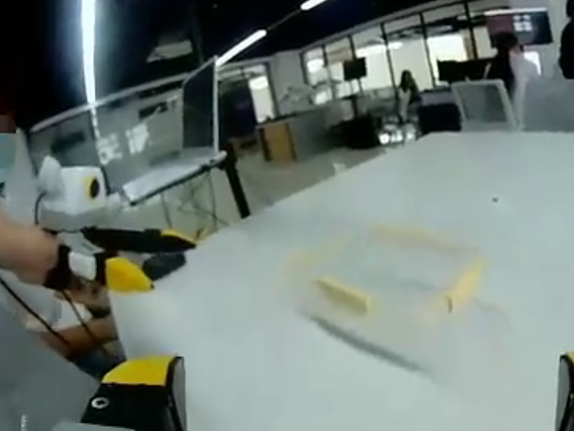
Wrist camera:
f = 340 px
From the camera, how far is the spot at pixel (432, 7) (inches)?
I'd say 182in.
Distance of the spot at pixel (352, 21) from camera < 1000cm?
yep
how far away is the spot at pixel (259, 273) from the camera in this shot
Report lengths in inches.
21in from the camera.
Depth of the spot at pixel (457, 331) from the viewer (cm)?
Close to 28cm.
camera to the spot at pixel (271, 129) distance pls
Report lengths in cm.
Approximately 519cm.
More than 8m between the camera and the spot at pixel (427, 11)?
nope
